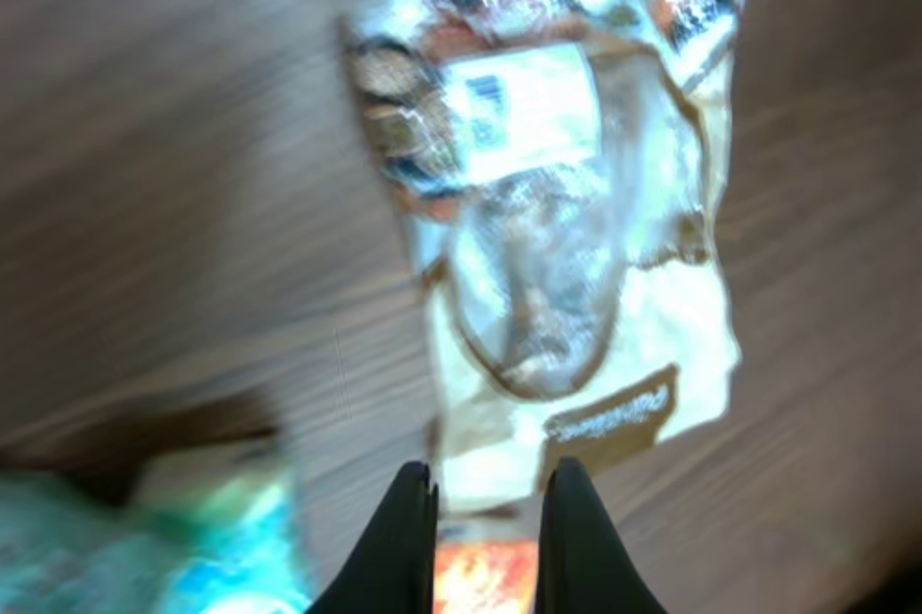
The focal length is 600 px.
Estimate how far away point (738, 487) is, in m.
0.343
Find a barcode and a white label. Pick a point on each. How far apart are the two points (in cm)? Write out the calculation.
Barcode: at (485, 91), depth ≈ 19.6 cm
White label: at (522, 100), depth ≈ 20.1 cm
Gap across the image ≈ 1.3 cm
Depth gap = 20.1 - 19.6 = 0.5 cm
Distance = √(gap across the image² + depth gap²) = √(1.3² + 0.5²) = 1.4 cm
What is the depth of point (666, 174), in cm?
23.7
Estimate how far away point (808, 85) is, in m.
0.278
